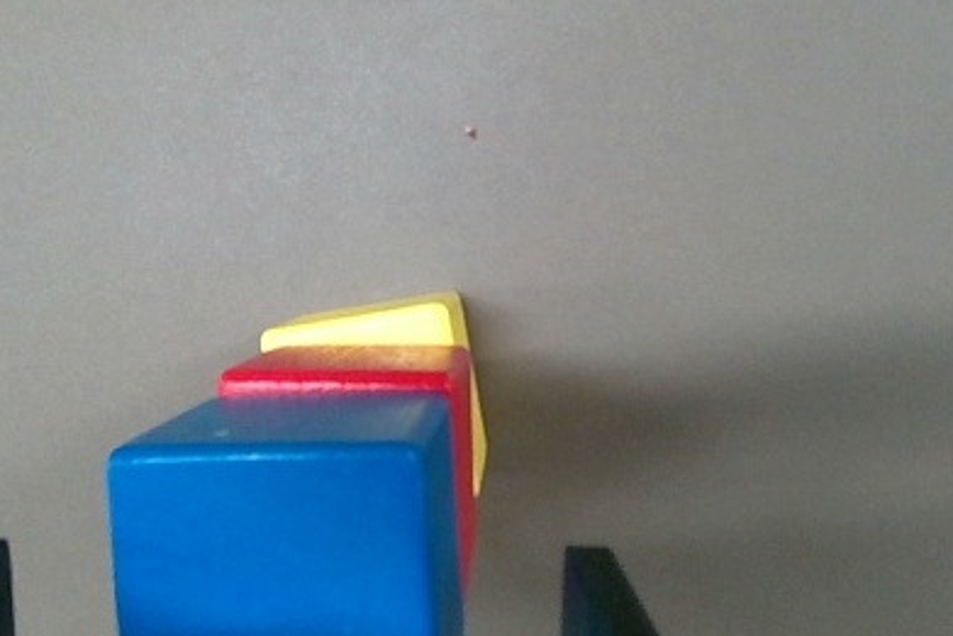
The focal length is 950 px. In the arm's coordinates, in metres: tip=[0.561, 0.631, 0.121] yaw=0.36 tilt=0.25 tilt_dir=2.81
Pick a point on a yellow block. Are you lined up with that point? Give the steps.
Yellow block: pixel (432, 320)
Going straight down, the gripper lands at: (297, 571)
Gap right in the image ≈ 0.013 m
Gap up in the image ≈ 0.037 m
Image right, in the arm's axes = (cos(yaw), sin(yaw)) = (cos(0.36), sin(0.36)) = (0.936, 0.352)
Image up, in the arm's axes = (-sin(yaw), cos(yaw)) = (-0.352, 0.936)
Move = gap right × image right + gap up × image up = 0.013 × (0.936, 0.352) + 0.037 × (-0.352, 0.936) = (-0.001, 0.039) m
Goal = tip + move = (0.561, 0.631) + (-0.001, 0.039) = (0.560, 0.670) m
Length of the move = √((-0.001)² + 0.039²) = 0.039 m
Lined up (within 0.02 m)? 0.039 ≥ 0.02, so no
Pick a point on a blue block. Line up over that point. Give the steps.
Blue block: pixel (281, 527)
Going straight down, the gripper lands at: (297, 571)
Gap right in the image ≈ 0.003 m
Gap up in the image ≈ 0.014 m
Image right, in the arm's axes = (cos(yaw), sin(yaw)) = (cos(0.36), sin(0.36)) = (0.936, 0.352)
Image up, in the arm's axes = (-sin(yaw), cos(yaw)) = (-0.352, 0.936)
Move = gap right × image right + gap up × image up = 0.003 × (0.936, 0.352) + 0.014 × (-0.352, 0.936) = (-0.002, 0.014) m
Goal = tip + move = (0.561, 0.631) + (-0.002, 0.014) = (0.559, 0.645) m
Length of the move = √((-0.002)² + 0.014²) = 0.014 m
Already lined up (within 0.02 m)? 0.014 < 0.02, so yes
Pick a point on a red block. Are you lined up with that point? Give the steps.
Red block: pixel (291, 369)
Going straight down, the gripper lands at: (297, 571)
Gap right in the image ≈ -0.011 m
Gap up in the image ≈ 0.031 m
Image right, in the arm's axes = (cos(yaw), sin(yaw)) = (cos(0.36), sin(0.36)) = (0.936, 0.352)
Image up, in the arm's axes = (-sin(yaw), cos(yaw)) = (-0.352, 0.936)
Move = gap right × image right + gap up × image up = -0.011 × (0.936, 0.352) + 0.031 × (-0.352, 0.936) = (-0.021, 0.025) m
Goal = tip + move = (0.561, 0.631) + (-0.021, 0.025) = (0.540, 0.656) m
Length of the move = √((-0.021)² + 0.025²) = 0.033 m
Lined up (within 0.02 m)? 0.033 ≥ 0.02, so no
